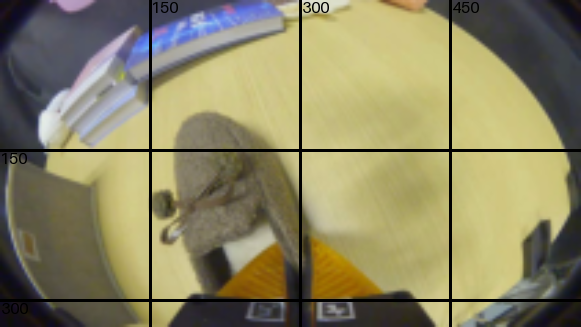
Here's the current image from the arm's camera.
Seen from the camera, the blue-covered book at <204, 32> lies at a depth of 0.255 m.
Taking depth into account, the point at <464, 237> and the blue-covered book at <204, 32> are 0.435 m apart.
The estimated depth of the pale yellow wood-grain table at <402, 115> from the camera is 0.197 m.
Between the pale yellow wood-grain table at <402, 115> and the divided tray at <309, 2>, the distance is 0.360 m.
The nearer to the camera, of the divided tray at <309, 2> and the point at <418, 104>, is the point at <418, 104>.
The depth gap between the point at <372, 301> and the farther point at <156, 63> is 0.190 m.
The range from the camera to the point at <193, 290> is 0.161 m.
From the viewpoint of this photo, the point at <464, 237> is 0.133 m away.
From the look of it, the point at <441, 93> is 0.202 m from the camera.
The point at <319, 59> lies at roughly 0.254 m from the camera.
